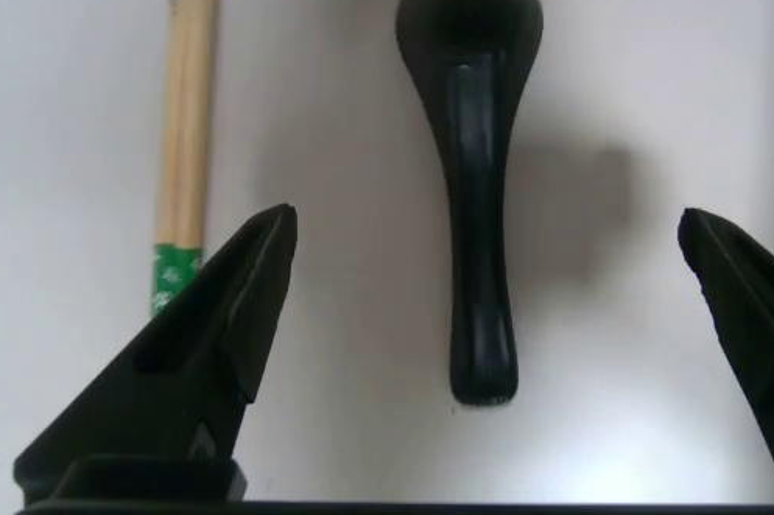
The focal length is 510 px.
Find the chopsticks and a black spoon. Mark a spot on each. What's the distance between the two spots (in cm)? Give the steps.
Chopsticks: pixel (189, 126), depth ≈ 16.2 cm
Black spoon: pixel (475, 189), depth ≈ 15.5 cm
Gap in the image plane ≈ 9.4 cm
Depth gap = 16.2 - 15.5 = 0.7 cm
Distance = √(gap in the image plane² + depth gap²) = √(9.4² + 0.7²) = 9.4 cm
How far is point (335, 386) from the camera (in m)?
0.17
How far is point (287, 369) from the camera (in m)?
0.17
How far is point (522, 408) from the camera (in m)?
0.18
